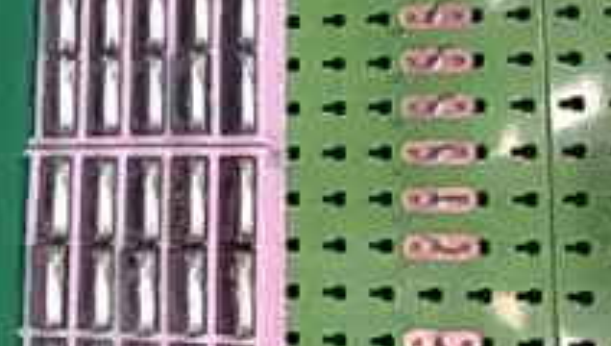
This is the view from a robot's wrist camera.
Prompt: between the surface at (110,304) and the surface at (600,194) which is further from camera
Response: surface at (600,194)

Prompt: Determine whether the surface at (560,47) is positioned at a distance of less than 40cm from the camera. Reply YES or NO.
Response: NO.

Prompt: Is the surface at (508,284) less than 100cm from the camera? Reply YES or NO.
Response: YES.

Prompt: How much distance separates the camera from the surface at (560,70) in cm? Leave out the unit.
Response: 67.0

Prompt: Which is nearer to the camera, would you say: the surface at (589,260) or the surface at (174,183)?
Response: surface at (174,183)

